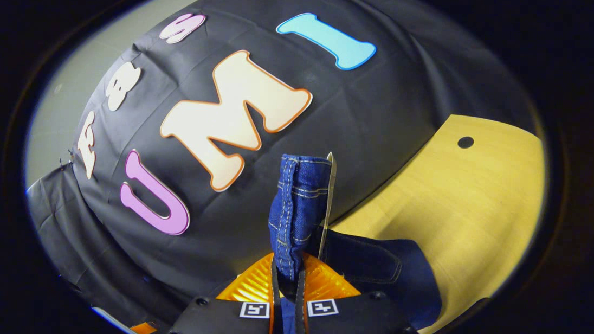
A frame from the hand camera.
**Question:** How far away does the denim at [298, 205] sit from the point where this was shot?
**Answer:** The denim at [298, 205] sits about 98 mm away.

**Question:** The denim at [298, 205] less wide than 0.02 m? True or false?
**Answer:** false

